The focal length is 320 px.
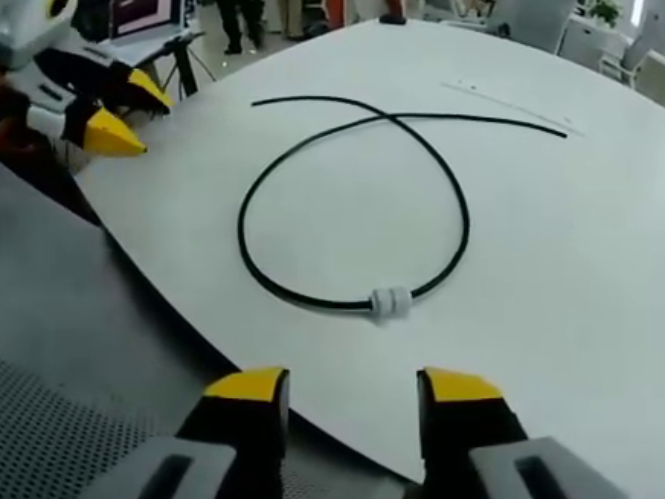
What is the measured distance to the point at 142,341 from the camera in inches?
10.09

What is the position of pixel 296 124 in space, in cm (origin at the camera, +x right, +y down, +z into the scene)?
(-5.6, -18.6, 45.6)

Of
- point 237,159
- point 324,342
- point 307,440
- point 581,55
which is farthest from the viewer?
point 581,55

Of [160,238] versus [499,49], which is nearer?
[160,238]

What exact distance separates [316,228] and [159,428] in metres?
0.238

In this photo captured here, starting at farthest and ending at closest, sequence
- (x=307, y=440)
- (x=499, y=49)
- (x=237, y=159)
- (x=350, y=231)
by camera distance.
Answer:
(x=499, y=49)
(x=237, y=159)
(x=350, y=231)
(x=307, y=440)

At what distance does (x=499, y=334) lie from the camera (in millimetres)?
231

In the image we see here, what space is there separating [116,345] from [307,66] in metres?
0.639

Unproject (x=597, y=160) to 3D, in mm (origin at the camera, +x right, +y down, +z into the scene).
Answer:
(415, -135, 367)

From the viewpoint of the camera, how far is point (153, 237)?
13.12 inches

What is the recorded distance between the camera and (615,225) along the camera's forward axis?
286mm

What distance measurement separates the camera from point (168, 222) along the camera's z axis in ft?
1.139

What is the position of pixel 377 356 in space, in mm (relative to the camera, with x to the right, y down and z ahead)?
(33, 81, 234)

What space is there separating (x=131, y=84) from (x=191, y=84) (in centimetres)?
63.2

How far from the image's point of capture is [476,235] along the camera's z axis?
0.977 feet

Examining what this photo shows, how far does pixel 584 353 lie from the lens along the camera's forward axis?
0.205 m

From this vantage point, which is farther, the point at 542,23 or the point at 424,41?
the point at 542,23

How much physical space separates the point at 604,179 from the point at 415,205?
0.313 m

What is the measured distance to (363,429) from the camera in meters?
0.200

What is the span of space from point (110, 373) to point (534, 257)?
0.421 metres

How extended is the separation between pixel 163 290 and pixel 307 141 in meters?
0.266

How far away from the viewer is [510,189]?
33.5 centimetres

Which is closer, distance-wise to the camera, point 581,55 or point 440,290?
point 440,290
